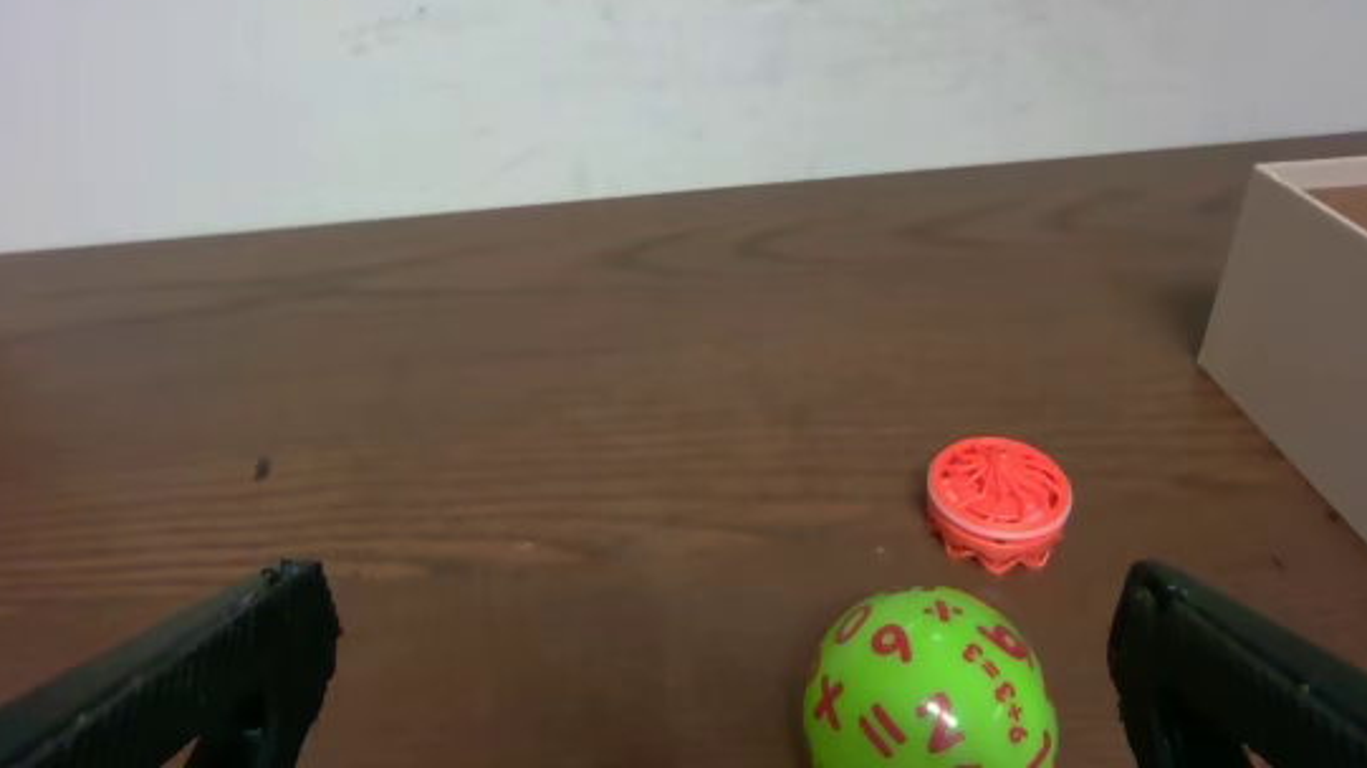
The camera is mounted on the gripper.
Would the camera flash's light be stronger by the time it reached the green ball than at the orange disc?
yes
Would nudging the camera rightward bring the green ball closer to the middle of the view?
yes
After turning the picture upside down, would the green ball end up nearer the bottom edge than the orange disc?
no
Advising a photographer using on-camera flash on two matching objects: which risks being overexposed, the green ball or the orange disc?
the green ball
